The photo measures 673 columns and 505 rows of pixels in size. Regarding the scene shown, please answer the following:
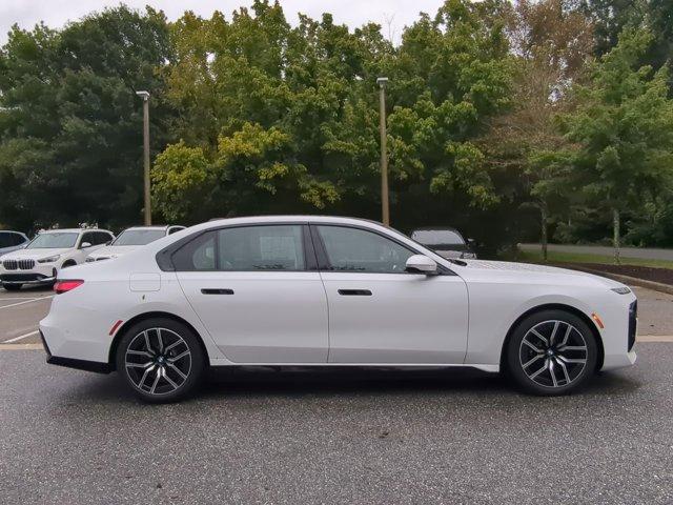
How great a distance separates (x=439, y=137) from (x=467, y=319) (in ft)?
59.4

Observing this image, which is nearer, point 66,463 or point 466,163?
point 66,463

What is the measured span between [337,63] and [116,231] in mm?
16301

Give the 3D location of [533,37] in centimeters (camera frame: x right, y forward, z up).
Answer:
(873, 2689, 953)

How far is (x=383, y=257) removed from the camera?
516 centimetres

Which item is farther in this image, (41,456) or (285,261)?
(285,261)

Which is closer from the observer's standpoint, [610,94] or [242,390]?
[242,390]

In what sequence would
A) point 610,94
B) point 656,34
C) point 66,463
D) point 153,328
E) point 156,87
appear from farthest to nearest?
point 656,34
point 156,87
point 610,94
point 153,328
point 66,463

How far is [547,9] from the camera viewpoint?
1029 inches

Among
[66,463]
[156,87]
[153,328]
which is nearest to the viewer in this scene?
[66,463]

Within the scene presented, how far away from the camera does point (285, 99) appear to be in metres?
22.8

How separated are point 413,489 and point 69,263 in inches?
607

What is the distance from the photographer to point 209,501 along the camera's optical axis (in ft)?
11.0

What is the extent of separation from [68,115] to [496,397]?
29.0m

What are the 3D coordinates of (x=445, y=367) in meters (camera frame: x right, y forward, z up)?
(0.90, 5.02, -0.95)

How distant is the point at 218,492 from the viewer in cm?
347

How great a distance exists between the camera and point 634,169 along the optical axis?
597 inches

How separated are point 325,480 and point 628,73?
51.0 ft

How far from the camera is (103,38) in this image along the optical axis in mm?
31719

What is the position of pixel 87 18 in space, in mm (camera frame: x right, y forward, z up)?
(-13173, 32156, 12393)

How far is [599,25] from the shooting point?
136 ft

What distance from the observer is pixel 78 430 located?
14.9ft

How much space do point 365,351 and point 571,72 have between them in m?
23.4
